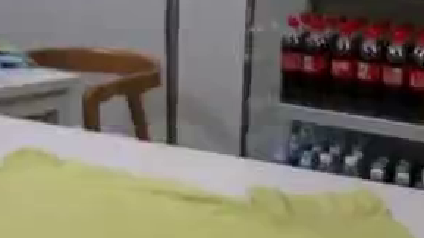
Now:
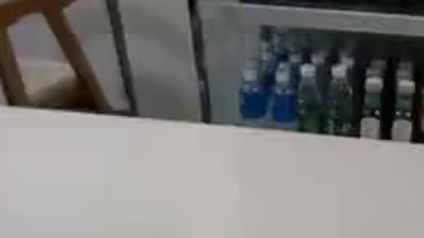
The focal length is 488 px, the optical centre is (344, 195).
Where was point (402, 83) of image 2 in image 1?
[400, 174]
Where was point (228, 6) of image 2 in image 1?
[272, 104]
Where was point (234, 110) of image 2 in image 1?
hidden
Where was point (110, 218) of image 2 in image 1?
[215, 193]
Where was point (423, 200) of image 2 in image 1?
[382, 205]
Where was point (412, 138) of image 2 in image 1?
hidden
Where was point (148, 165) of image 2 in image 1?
[232, 175]
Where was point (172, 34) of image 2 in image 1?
[217, 123]
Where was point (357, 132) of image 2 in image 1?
hidden
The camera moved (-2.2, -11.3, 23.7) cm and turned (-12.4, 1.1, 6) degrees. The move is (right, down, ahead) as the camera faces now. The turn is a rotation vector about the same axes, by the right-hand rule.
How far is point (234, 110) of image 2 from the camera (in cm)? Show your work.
Match in image 1: hidden, so can't triangulate
Depth ≈ 122.0 cm
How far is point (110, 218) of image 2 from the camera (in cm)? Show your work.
Match in image 1: (215, 193)
Lens distortion: small
With the camera's turn undone = (215, 193) rotated by (12.4, -1.1, -6) degrees = (197, 100)
Shift in y = 100 - 218 = -118 px
Pixels from centre = 100 - 195 = -95 px
Depth = (focal length × move down - pixels from centre × move ahead) / shift = (488 × (-11.3) - (-95) × 23.7) / (-118) = (-5514.4 - (-2251.5)) / (-118) = -3262.9 / (-118) = 27.7 cm
